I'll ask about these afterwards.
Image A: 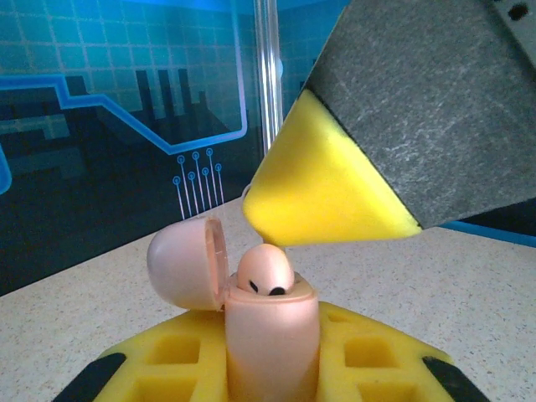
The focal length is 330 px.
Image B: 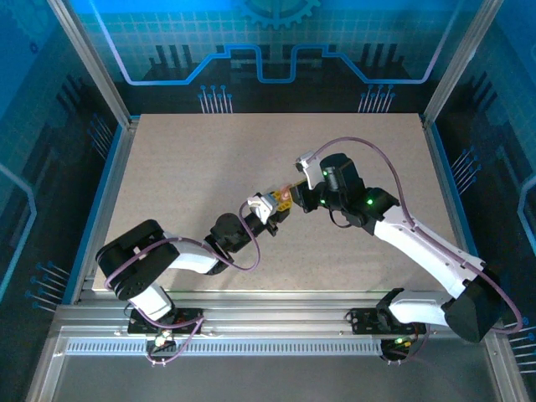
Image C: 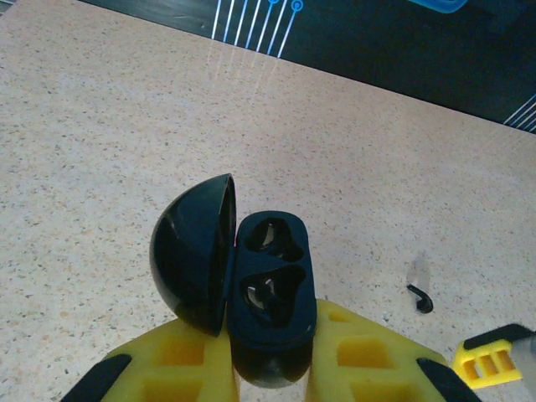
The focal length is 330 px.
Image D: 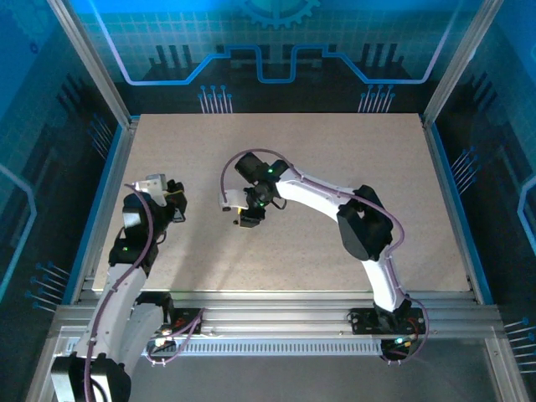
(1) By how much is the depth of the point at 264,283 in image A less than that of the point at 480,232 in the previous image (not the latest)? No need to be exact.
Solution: 376mm
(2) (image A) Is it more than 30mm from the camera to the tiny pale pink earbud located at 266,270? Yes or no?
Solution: yes
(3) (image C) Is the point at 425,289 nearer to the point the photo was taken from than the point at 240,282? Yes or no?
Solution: no
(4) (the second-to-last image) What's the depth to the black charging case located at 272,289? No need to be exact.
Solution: 81mm
